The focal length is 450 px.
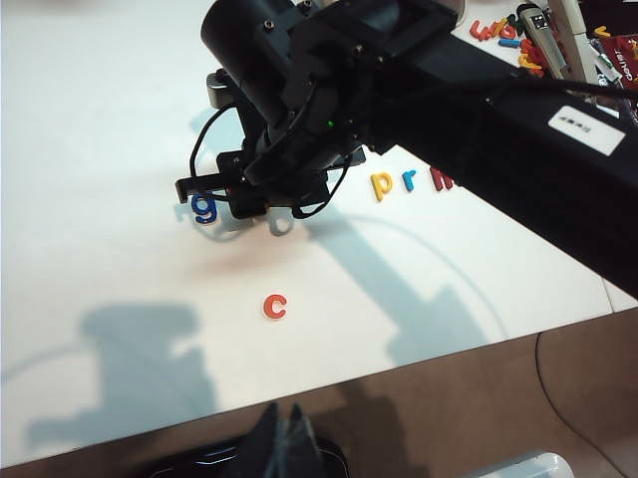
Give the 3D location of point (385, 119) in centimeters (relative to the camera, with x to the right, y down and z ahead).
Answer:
(2.7, -5.7, 21.5)

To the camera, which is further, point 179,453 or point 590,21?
point 179,453

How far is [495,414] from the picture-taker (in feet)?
4.09

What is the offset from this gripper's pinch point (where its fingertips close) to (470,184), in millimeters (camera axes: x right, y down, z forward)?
(73, -63, 109)

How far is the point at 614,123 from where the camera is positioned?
0.18 meters

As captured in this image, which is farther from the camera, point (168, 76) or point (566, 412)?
point (566, 412)

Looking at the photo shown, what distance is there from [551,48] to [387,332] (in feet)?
1.53

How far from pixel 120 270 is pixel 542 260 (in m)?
0.47

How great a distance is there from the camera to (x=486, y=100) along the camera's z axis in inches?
7.22

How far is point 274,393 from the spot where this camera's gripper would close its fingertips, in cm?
35.2

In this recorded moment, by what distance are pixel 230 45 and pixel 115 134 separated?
237mm

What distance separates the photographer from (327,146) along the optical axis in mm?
270

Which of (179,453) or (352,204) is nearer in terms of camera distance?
(352,204)

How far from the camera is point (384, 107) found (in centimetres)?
21.1

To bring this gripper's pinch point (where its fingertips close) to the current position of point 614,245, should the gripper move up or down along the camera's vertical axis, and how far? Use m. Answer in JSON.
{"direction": "up", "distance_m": 0.036}

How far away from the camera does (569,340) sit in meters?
1.37

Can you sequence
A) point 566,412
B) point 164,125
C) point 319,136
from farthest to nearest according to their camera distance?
1. point 566,412
2. point 164,125
3. point 319,136

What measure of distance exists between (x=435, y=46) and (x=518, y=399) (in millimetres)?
1295

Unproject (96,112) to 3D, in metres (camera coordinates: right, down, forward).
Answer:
(-0.231, -0.128, 0.455)

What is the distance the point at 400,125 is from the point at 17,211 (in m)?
0.37

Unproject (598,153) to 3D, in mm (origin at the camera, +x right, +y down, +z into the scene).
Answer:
(100, -32, 169)

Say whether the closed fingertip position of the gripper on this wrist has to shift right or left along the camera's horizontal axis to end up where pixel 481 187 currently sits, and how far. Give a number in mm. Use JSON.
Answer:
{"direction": "right", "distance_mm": 77}

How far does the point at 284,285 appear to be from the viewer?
458 mm

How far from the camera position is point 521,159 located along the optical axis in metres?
0.18

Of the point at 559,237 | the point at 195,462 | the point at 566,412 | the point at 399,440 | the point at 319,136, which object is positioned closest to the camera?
the point at 559,237

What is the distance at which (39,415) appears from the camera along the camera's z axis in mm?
375

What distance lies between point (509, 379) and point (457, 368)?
0.17m
